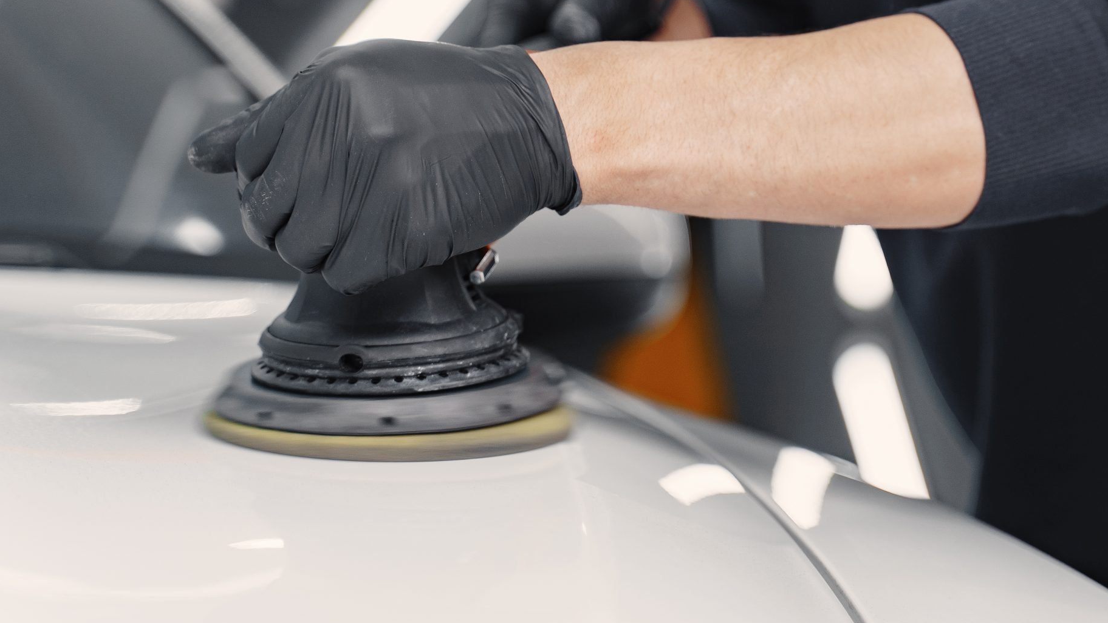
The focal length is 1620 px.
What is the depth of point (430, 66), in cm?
63.5
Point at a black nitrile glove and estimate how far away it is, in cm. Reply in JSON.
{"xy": [395, 158], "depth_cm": 61.8}
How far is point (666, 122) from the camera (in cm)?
65.2
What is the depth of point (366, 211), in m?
0.625
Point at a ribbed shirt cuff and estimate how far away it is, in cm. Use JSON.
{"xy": [1043, 95], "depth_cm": 67.2}
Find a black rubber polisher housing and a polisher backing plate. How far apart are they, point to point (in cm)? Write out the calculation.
Black rubber polisher housing: at (392, 370), depth ≈ 67.3 cm
Polisher backing plate: at (401, 444), depth ≈ 65.6 cm
Difference in the image plane ≈ 2.8 cm
Depth difference = 67.3 − 65.6 = 1.7 cm
Total distance = √(difference in the image plane² + depth difference²) = √(2.8² + 1.7²) = 3.3 cm
